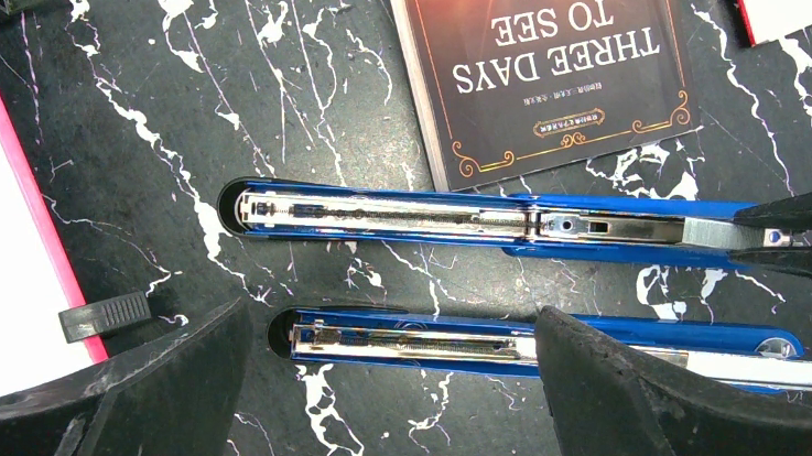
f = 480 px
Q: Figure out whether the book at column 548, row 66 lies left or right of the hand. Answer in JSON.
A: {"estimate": "right"}
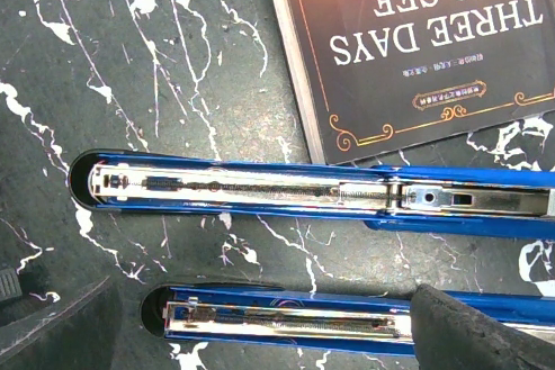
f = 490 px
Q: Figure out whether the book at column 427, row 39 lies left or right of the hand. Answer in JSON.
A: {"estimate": "right"}
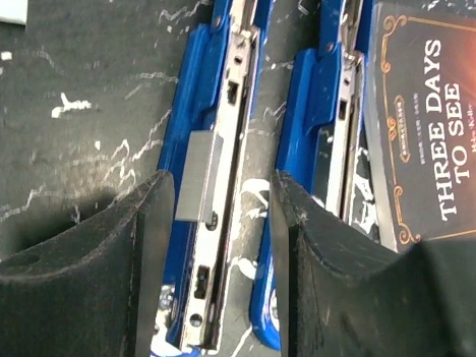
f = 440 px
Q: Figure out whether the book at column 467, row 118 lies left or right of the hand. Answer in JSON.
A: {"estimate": "right"}
